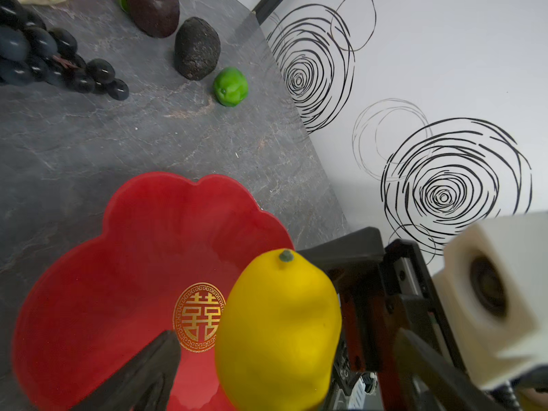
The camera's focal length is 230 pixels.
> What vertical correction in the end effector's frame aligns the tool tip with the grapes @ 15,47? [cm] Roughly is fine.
up 11
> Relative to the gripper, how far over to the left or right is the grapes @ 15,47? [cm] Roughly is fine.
left 17
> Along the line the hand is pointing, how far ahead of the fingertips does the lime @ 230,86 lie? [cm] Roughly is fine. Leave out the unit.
33
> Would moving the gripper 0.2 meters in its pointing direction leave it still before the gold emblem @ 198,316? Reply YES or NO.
NO
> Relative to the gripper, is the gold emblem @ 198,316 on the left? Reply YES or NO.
YES
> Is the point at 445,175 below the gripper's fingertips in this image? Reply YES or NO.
NO
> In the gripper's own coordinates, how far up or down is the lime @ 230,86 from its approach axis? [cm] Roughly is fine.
up 8
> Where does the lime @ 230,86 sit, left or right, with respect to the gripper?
left
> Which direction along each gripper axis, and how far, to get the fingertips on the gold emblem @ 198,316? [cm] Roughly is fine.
left 9, down 10, forward 9
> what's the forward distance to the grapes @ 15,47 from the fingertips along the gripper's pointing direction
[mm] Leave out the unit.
111
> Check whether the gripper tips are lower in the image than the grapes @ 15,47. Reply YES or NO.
YES
